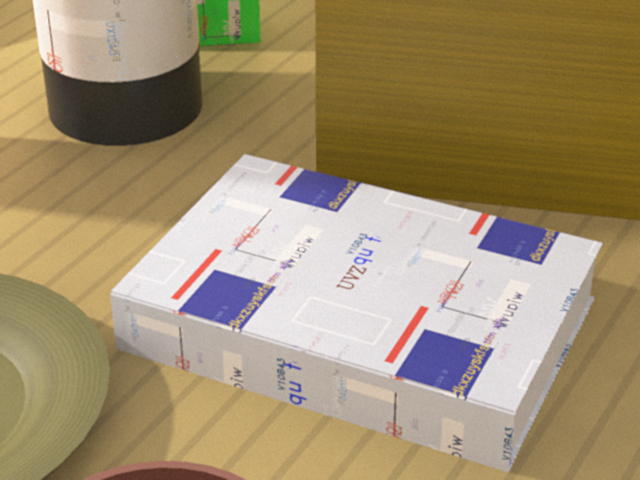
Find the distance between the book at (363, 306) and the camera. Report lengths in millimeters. 586
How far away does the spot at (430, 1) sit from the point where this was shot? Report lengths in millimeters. 649
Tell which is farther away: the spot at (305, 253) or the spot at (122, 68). spot at (122, 68)
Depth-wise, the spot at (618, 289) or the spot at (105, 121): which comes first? spot at (618, 289)
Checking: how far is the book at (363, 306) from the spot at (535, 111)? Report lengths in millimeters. 152
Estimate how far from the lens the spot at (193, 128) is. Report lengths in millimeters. 771
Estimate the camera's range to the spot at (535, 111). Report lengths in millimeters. 671
